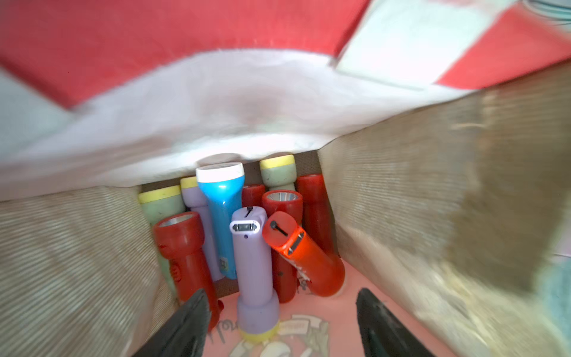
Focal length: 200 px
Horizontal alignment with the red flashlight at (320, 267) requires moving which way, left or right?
Right
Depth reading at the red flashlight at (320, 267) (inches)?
Around 7.8 in
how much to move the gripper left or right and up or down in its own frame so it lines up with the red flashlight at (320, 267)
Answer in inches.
1.5 in right, 2.8 in down
